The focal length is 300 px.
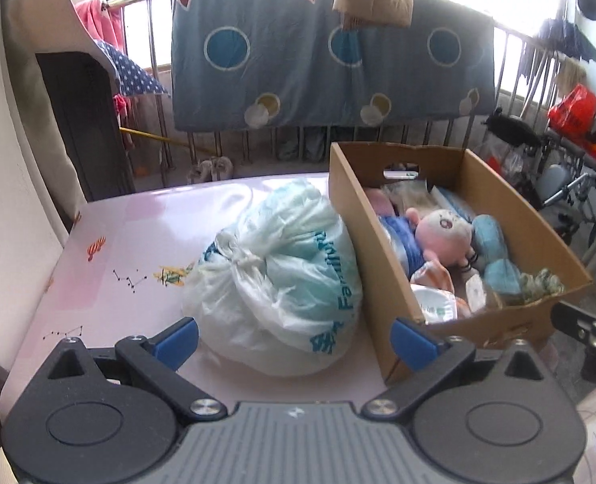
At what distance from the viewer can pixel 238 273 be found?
316 mm

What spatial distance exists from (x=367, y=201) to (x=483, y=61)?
1667 mm

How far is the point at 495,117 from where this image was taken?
1.055 metres

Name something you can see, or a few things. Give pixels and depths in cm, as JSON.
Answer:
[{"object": "tied plastic bag", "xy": [280, 282], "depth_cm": 31.7}, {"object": "cardboard box", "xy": [372, 254], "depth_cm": 31.7}, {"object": "pink table", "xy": [104, 282], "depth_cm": 41.7}]

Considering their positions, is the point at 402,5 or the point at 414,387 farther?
the point at 402,5

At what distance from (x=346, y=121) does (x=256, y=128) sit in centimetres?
47.5

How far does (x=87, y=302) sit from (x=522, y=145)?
5.588ft

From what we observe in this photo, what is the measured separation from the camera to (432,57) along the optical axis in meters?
1.241

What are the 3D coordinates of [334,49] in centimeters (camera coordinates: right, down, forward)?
(17.6, -93.4, 122.0)

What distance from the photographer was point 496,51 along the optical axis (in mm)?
1220

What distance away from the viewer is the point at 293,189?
398 millimetres

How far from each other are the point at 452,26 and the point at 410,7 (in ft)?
1.548

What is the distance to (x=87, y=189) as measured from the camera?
651 millimetres

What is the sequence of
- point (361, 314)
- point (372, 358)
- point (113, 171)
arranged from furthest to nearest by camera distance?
point (113, 171), point (361, 314), point (372, 358)

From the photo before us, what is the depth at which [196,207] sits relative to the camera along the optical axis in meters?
0.559

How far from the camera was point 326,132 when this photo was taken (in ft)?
5.098

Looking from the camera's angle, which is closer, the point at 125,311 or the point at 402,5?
the point at 125,311

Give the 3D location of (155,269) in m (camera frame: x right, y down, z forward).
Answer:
(-0.228, 0.043, 0.439)
